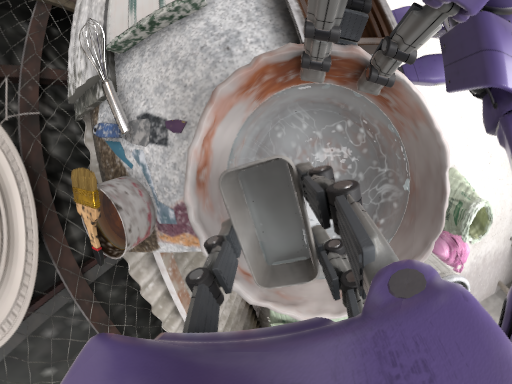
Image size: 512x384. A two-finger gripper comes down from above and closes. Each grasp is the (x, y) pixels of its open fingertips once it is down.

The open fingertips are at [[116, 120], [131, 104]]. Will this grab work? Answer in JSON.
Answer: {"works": true}

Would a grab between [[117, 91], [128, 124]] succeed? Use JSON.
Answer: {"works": false, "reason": "too_narrow"}

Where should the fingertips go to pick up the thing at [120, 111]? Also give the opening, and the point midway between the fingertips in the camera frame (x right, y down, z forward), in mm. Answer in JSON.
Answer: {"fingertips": [[115, 124], [131, 89]], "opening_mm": 76, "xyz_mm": [-246, -156, 299]}

